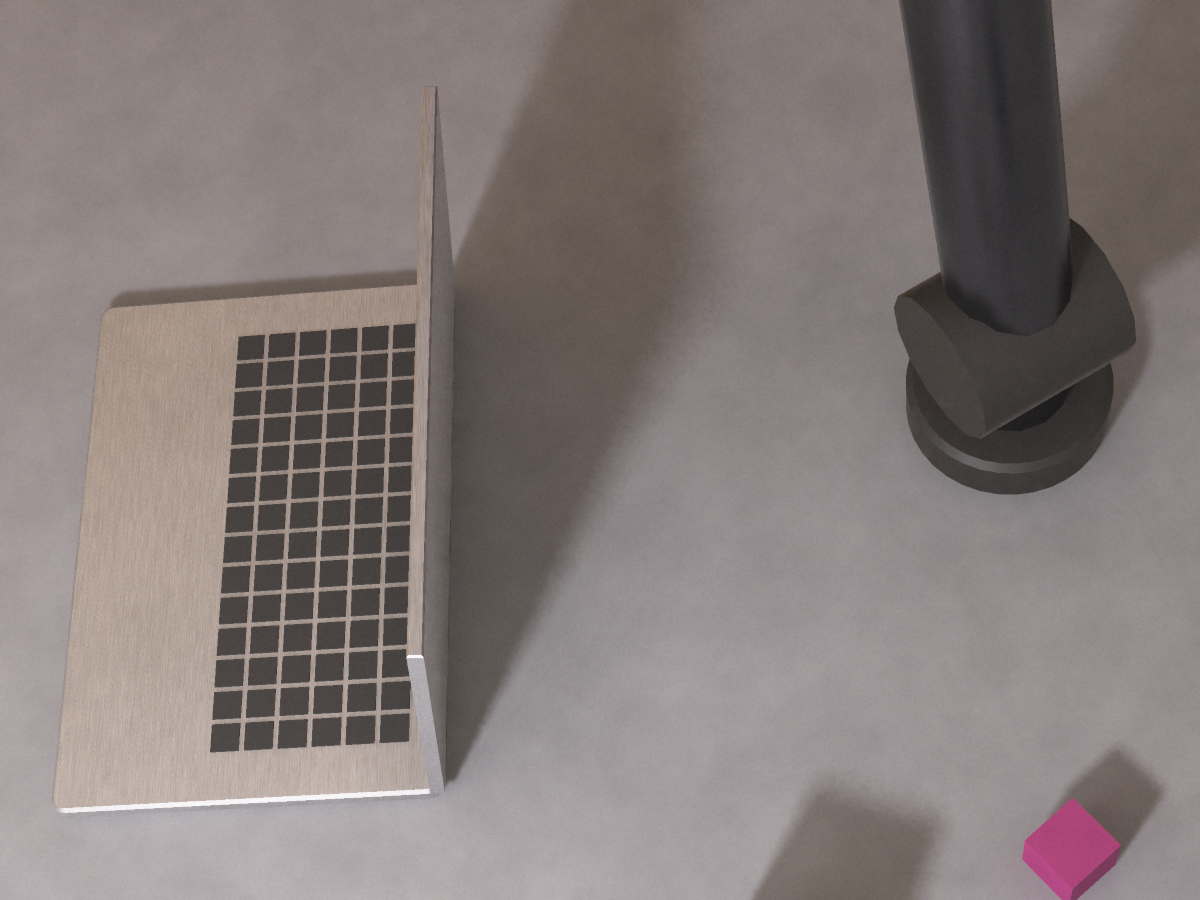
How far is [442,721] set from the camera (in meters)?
1.194

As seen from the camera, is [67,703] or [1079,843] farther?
[67,703]

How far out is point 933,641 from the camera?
4.031 ft

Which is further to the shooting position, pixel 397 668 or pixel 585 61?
pixel 585 61

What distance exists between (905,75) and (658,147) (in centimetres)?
16.0

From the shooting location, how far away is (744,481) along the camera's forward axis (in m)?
1.286

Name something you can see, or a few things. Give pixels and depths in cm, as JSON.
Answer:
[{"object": "block", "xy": [1070, 851], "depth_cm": 113.3}]

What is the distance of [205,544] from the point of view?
1.297 meters

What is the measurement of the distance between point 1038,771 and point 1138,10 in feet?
1.643

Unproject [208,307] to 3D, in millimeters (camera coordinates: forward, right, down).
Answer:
(1371, -238, -87)

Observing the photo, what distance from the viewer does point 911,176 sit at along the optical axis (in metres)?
1.365

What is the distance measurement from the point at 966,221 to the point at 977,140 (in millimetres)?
60

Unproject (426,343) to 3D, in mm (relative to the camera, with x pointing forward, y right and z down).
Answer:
(1113, -86, -53)

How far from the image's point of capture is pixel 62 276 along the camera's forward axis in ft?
4.622

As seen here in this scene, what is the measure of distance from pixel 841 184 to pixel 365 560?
0.370 metres

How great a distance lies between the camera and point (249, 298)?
137.0 cm

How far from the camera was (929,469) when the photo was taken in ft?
4.184
